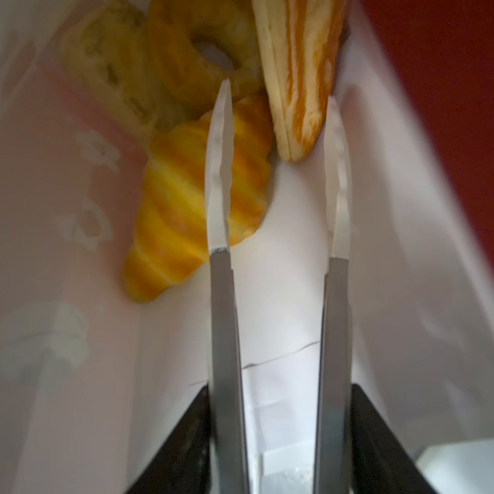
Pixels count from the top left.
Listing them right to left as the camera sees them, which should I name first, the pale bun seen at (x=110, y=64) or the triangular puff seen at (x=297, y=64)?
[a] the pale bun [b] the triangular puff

b

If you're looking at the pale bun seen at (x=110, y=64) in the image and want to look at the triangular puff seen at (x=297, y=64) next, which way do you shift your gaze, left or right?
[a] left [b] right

b

